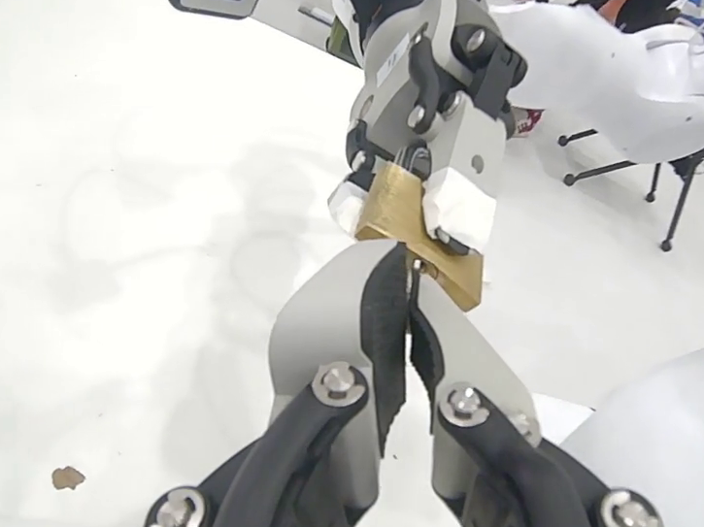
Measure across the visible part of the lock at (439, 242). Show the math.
Actual size ~ 4.3 cm
Opposite edges: (368, 195), (482, 271)
Size in pixels = sqrt((482 - 368)**2 + (271 - 195)**2) = 137 px
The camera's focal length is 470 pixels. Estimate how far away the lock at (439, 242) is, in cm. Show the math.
Depth = focal length * actual size / size in pixels = 470 * 4.3 / 137 = 14.8 cm
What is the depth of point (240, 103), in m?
0.469
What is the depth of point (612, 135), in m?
0.447
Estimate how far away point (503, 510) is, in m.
0.075
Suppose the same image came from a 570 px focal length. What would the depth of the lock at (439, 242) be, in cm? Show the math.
Depth = focal length * actual size / size in pixels = 570 * 4.3 / 137 = 17.9 cm
